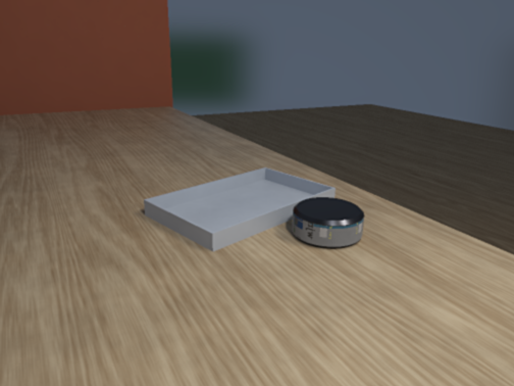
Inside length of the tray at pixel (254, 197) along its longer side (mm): 226
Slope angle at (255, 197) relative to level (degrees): 0
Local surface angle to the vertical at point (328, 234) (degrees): 0
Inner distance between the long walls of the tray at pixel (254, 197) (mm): 138
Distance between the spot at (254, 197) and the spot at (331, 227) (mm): 187
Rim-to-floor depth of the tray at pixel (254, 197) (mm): 20
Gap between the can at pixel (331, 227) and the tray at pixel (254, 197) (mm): 17
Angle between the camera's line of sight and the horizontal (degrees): 20
